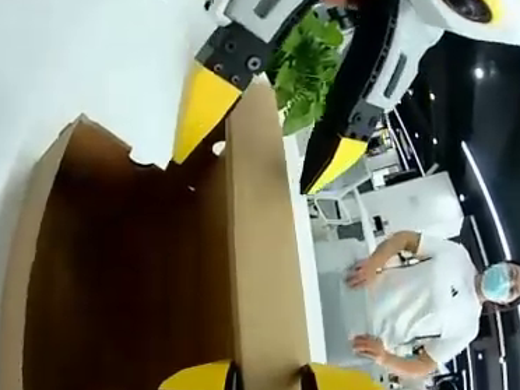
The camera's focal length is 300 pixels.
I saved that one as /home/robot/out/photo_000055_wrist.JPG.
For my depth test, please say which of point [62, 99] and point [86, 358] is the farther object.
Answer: point [62, 99]
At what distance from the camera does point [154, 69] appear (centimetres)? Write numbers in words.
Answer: forty-nine centimetres
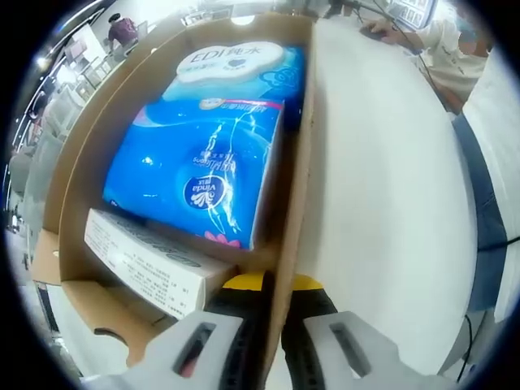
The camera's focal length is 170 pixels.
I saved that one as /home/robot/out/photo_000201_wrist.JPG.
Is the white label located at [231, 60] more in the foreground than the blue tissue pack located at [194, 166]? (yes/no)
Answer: no
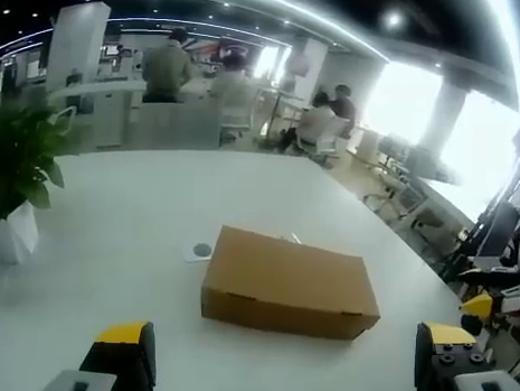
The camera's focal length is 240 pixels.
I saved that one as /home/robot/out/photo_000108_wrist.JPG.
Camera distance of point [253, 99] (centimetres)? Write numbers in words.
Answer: two hundred fifty-five centimetres
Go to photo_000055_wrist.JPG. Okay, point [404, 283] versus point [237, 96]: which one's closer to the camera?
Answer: point [237, 96]
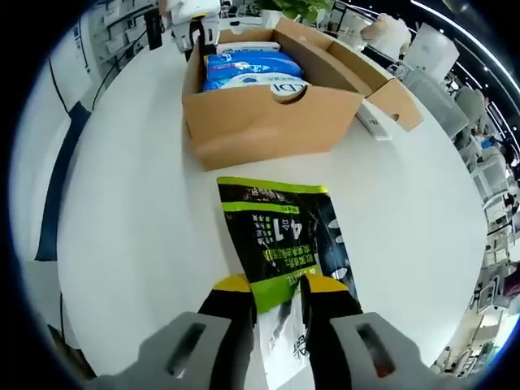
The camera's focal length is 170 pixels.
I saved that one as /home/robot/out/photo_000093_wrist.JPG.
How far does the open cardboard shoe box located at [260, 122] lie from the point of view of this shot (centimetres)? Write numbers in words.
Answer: thirteen centimetres
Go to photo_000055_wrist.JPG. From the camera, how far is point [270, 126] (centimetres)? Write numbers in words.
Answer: seventeen centimetres
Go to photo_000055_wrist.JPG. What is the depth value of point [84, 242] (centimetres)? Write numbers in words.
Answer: twenty-seven centimetres
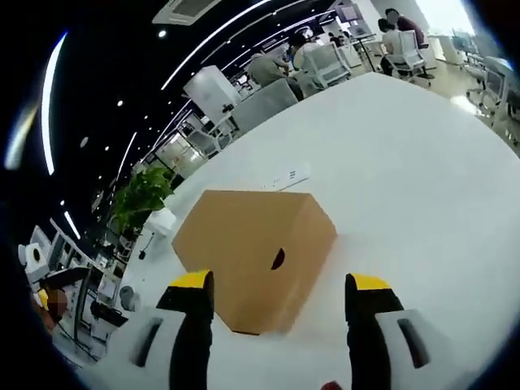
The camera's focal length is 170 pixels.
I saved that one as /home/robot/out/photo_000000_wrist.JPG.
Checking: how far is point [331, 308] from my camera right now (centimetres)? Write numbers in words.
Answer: sixteen centimetres
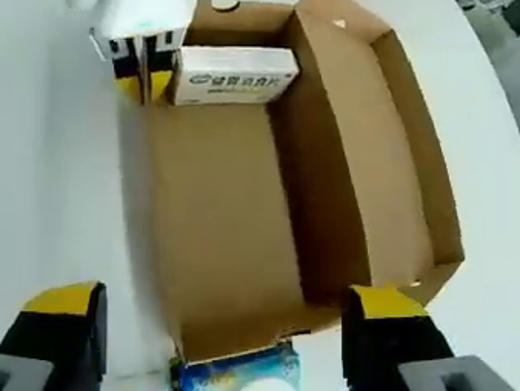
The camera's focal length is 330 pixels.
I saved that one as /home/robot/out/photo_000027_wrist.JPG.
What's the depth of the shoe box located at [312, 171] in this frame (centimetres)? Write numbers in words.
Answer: thirty-one centimetres
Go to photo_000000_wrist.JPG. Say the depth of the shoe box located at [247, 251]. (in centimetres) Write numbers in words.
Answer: seventeen centimetres
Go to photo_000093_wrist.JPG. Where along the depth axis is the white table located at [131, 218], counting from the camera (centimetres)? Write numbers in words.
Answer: thirteen centimetres
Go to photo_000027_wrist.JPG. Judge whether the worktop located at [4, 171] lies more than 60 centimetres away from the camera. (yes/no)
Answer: no
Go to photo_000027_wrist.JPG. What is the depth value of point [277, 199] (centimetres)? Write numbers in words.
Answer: thirty-four centimetres
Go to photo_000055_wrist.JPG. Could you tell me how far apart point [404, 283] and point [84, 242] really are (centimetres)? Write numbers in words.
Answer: one hundred four centimetres
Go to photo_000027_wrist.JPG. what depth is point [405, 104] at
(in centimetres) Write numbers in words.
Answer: thirty-seven centimetres
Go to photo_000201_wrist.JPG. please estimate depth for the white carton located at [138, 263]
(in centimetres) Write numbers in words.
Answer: seven centimetres
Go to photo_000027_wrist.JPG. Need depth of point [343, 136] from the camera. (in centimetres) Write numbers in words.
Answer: twenty-seven centimetres
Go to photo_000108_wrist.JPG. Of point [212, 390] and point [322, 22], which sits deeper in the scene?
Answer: point [322, 22]
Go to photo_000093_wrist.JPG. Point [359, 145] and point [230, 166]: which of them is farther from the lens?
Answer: point [359, 145]
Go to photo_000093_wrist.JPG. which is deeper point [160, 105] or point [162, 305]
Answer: point [160, 105]
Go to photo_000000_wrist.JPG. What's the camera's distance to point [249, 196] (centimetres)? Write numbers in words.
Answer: twenty-five centimetres
